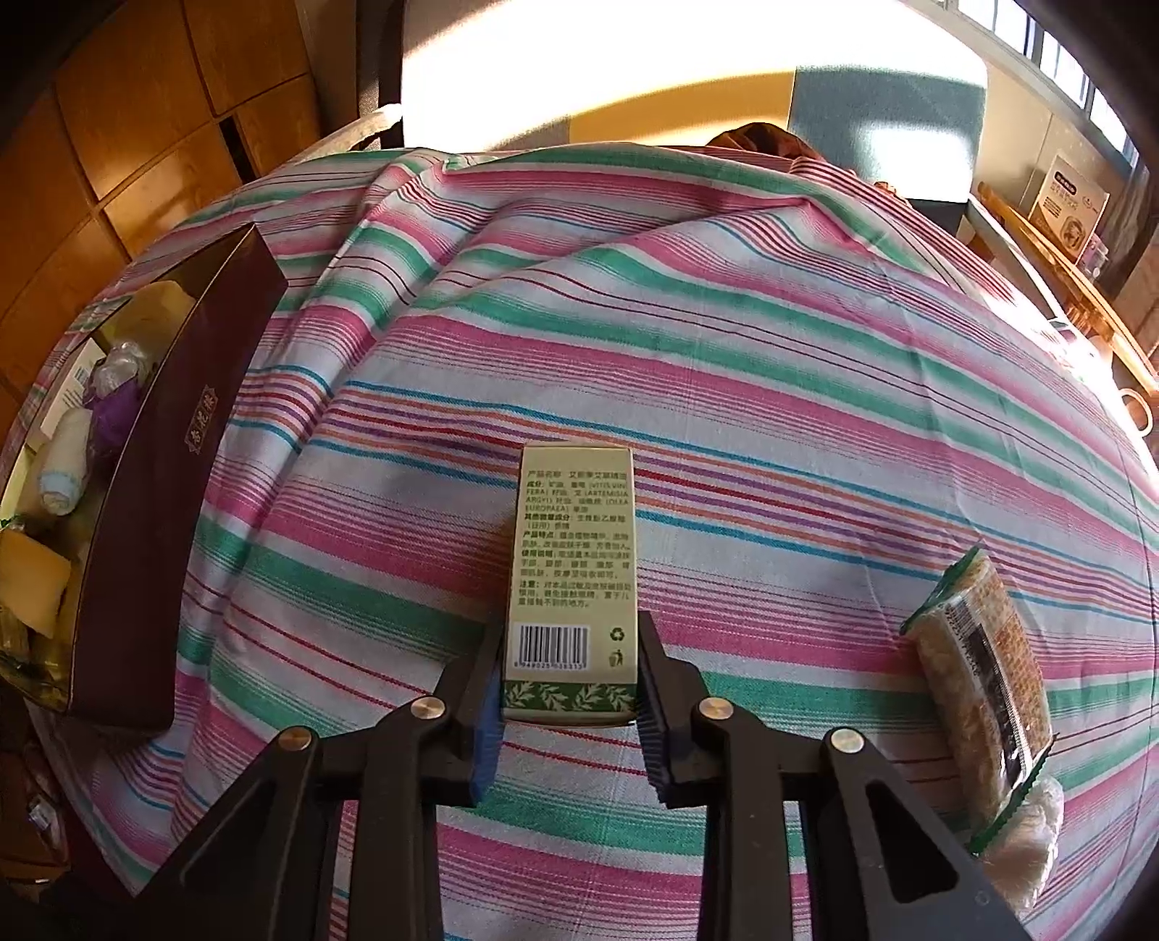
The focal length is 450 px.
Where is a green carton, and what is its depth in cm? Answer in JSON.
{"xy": [573, 572], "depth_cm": 10.1}
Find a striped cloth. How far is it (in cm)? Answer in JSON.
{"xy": [761, 376], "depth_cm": 17.2}
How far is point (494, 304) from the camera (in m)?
0.181
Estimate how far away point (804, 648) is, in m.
0.123
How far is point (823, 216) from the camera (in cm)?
21.6
